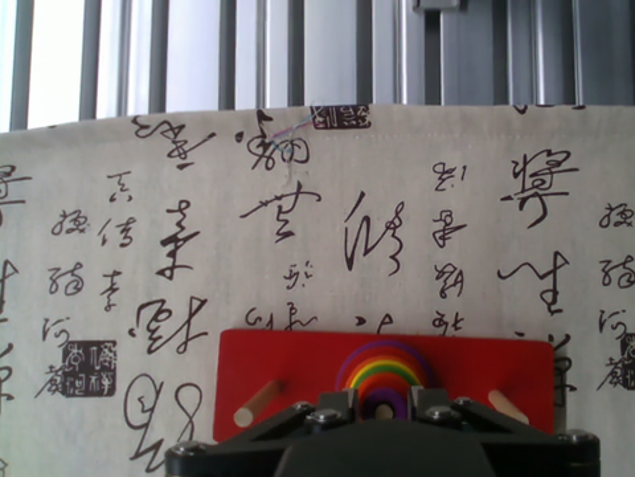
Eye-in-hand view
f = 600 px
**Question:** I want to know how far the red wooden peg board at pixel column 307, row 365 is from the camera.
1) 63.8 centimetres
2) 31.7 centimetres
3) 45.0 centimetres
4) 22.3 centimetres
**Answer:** 2

